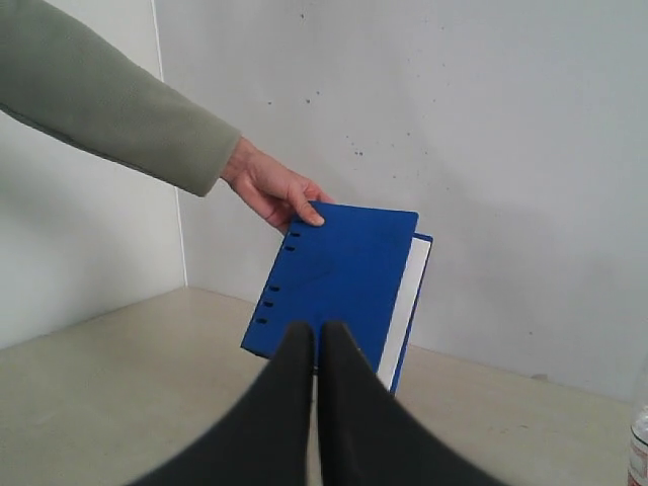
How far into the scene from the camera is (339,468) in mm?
65

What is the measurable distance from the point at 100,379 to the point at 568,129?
0.771 m

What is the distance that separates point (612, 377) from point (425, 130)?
0.419 metres

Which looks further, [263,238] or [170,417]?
[263,238]

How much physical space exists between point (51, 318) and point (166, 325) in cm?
22.6

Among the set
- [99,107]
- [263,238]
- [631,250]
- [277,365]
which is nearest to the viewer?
[277,365]

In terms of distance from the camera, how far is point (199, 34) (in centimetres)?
104.4

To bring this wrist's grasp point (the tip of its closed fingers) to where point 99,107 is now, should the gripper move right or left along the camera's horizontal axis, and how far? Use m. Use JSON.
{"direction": "left", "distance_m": 0.197}

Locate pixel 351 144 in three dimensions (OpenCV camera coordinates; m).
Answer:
(0.050, -0.132, 0.851)

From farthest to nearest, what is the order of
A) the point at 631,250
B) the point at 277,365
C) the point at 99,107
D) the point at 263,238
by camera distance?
the point at 263,238 > the point at 631,250 > the point at 99,107 > the point at 277,365

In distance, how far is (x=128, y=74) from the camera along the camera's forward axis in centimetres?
45.7

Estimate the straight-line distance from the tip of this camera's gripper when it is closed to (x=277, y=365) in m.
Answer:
0.029

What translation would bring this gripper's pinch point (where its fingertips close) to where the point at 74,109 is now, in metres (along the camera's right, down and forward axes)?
(-0.217, -0.130, 0.321)

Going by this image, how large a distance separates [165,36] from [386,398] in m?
1.181

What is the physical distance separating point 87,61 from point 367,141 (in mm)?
480

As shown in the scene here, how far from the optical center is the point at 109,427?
65.8cm

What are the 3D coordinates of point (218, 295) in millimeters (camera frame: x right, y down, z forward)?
(-246, 173, 1176)

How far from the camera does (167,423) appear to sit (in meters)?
0.658

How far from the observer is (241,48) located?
0.973 m

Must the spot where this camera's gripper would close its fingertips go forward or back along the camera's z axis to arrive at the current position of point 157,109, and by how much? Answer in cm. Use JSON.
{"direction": "forward", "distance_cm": 34.2}

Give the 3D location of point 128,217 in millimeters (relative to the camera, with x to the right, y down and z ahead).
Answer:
(-430, -10, 1108)

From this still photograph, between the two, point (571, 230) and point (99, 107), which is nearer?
point (99, 107)

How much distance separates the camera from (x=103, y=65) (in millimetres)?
447

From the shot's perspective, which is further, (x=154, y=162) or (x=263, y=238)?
(x=263, y=238)

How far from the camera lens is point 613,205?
62.0 centimetres

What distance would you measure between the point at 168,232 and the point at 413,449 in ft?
3.937

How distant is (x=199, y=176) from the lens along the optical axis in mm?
491
